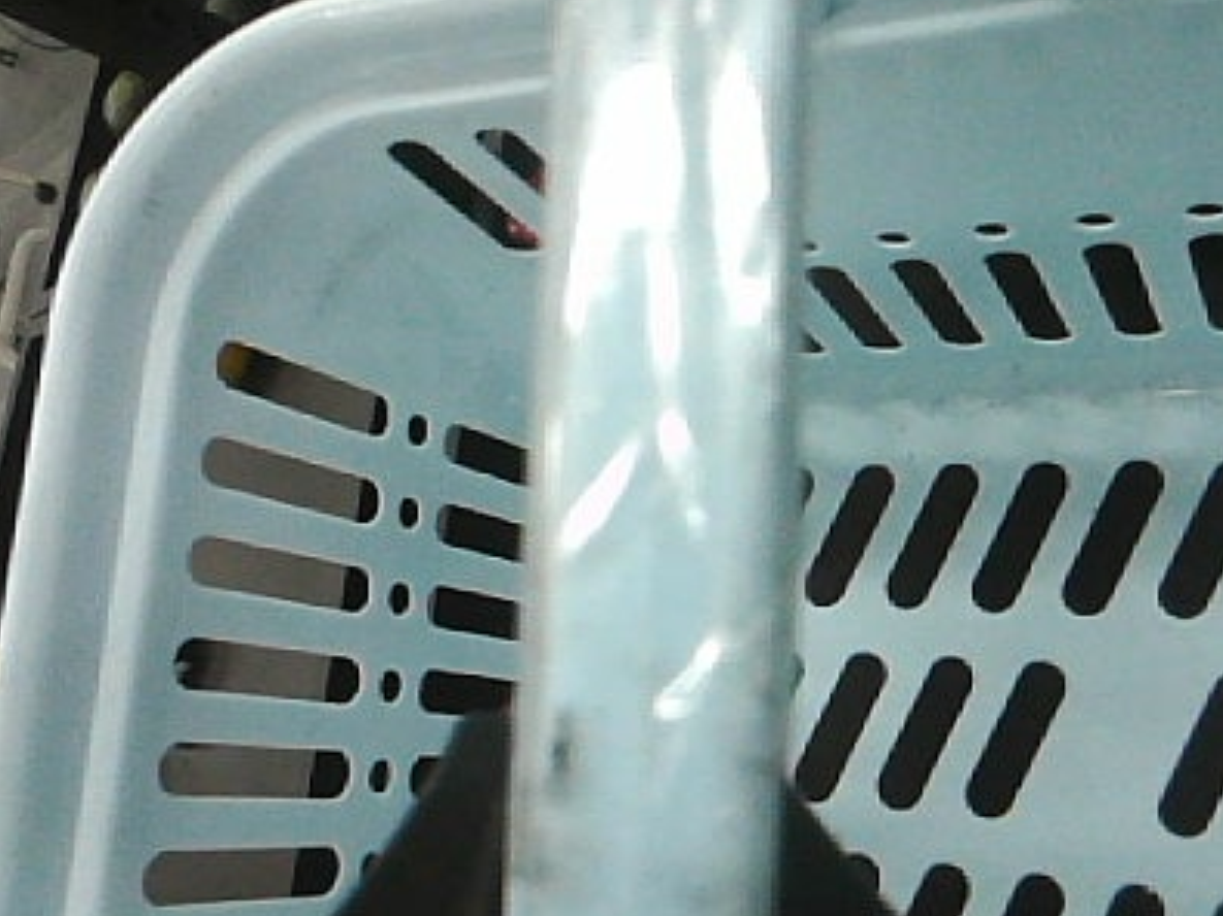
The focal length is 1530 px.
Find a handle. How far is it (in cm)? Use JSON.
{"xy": [670, 372], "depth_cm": 8.1}
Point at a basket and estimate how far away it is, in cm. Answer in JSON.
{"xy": [147, 311], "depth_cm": 23.8}
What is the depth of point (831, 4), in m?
0.194
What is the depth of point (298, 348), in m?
0.263
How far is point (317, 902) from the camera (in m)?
0.268
